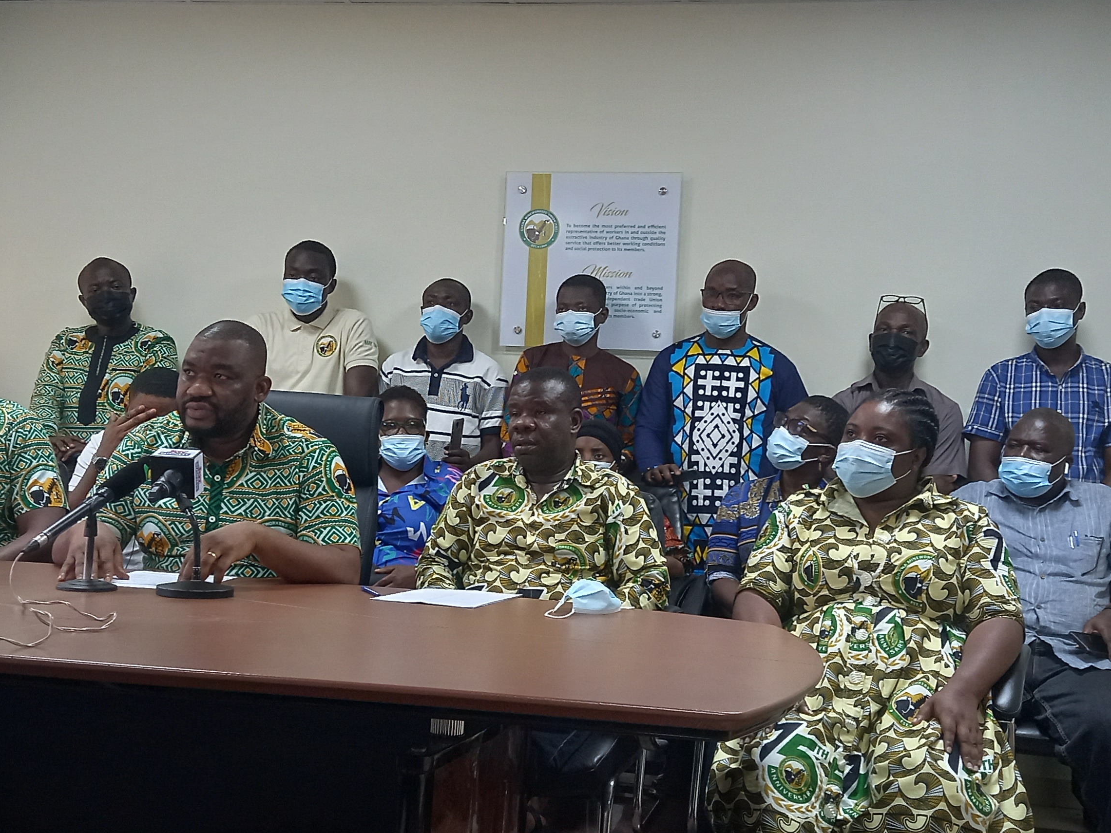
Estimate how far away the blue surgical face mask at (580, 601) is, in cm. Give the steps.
Opposite edges: (547, 611), (622, 604)
Physical size across the line of sight ≈ 13.3 cm
Apparent size = sqrt((622 - 547)^2 + (611 - 604)^2) = 75 px
Focal length ≈ 1250 px
Depth = focal length * physical size / apparent size = 1250 * 13.3 / 75 = 221.7 cm
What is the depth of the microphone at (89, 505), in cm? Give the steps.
Opposite edges: (22, 552), (147, 471)
Physical size across the line of sight ≈ 24.1 cm
Apparent size = sqrt((147 - 22)^2 + (552 - 471)^2) = 149 px
Depth = focal length * physical size / apparent size = 1250 * 24.1 / 149 = 202.2 cm
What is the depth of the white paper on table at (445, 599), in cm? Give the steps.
Opposite edges: (380, 595), (510, 599)
Physical size across the line of sight ≈ 24.1 cm
Apparent size = sqrt((510 - 380)^2 + (599 - 595)^2) = 130 px
Depth = focal length * physical size / apparent size = 1250 * 24.1 / 130 = 231.7 cm
